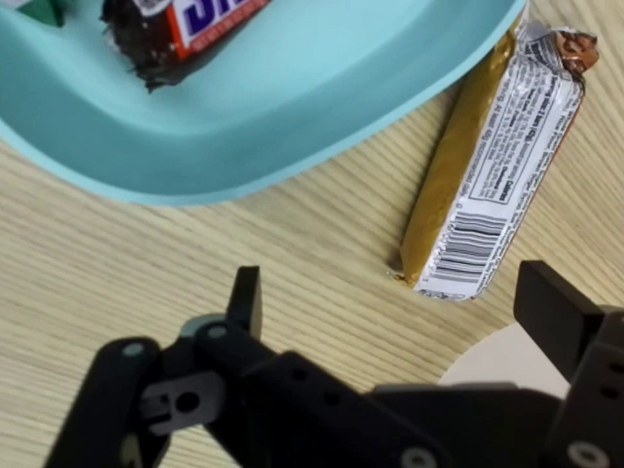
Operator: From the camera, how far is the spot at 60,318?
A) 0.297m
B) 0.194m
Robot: B)
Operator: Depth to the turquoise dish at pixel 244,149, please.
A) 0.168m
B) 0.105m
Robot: A)
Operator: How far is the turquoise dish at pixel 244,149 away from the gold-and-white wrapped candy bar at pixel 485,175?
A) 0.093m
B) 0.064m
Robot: A)
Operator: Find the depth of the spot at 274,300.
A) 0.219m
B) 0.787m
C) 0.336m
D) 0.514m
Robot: A)
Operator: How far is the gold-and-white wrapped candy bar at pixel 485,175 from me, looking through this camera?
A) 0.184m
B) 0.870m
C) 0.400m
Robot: A)
